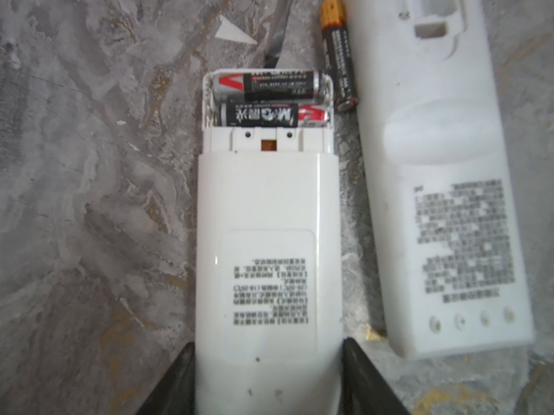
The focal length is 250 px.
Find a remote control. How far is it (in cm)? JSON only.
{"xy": [267, 222], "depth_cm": 8.7}
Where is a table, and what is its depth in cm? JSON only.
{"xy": [56, 178], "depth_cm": 10.7}
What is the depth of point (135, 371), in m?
0.10
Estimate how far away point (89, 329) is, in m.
0.10
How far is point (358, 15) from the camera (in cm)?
9.5
